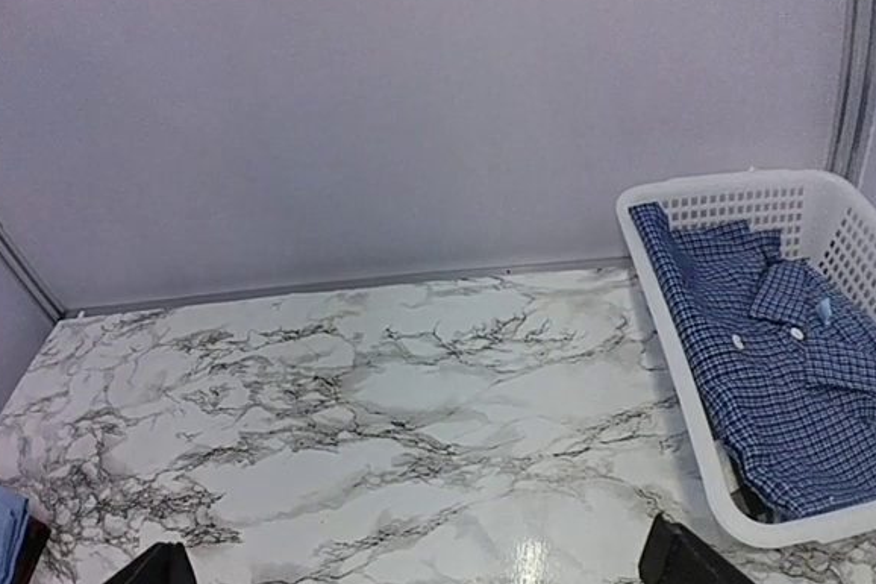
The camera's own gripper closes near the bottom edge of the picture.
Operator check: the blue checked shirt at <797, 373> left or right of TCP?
Right.
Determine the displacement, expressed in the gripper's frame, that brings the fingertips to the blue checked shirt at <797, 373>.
Right 29.8 cm, down 9.2 cm, forward 20.0 cm.
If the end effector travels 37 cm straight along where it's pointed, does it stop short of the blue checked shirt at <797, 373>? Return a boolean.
False
